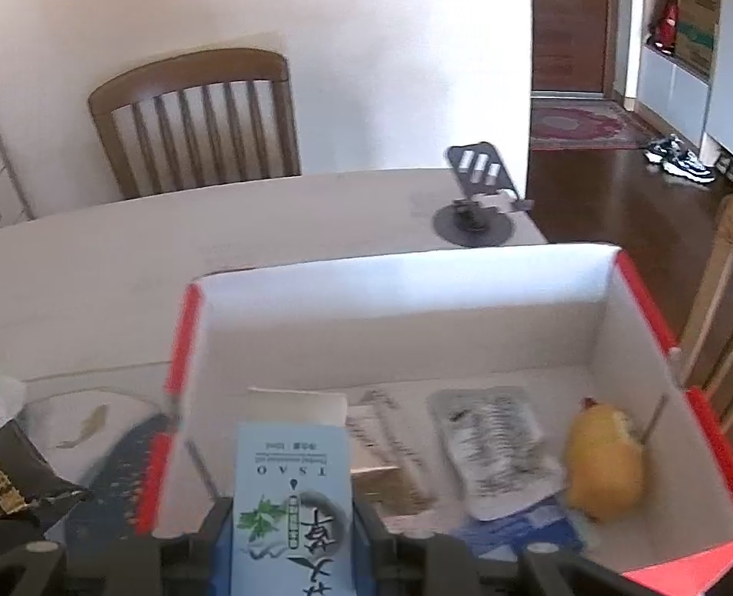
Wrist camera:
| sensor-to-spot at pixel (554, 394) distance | 35.8 cm |
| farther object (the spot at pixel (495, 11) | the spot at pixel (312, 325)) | The spot at pixel (495, 11) |
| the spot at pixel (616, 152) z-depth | 213.7 cm |
